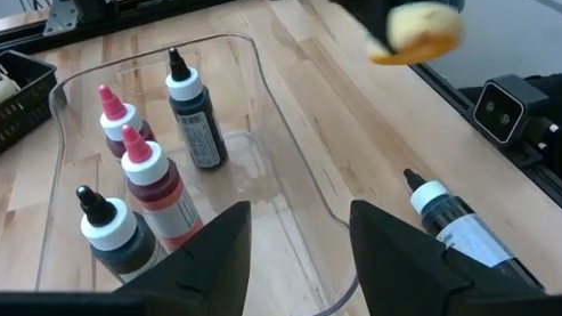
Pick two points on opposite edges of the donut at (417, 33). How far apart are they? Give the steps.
True size: about 4.7 cm
Edge pixels: (411, 4), (417, 63)
Size in the image = sqrt((417 - 411)^2 + (63 - 4)^2) = 59 px
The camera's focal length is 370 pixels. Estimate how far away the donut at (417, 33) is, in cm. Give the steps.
Distance from the camera = focal length * true size / size in the image = 370 * 4.7 / 59 = 29.5 cm
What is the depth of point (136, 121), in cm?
27.5
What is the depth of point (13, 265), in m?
0.31
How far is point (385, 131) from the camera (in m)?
0.36
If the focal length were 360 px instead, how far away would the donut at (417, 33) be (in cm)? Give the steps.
Distance from the camera = focal length * true size / size in the image = 360 * 4.7 / 59 = 28.7 cm
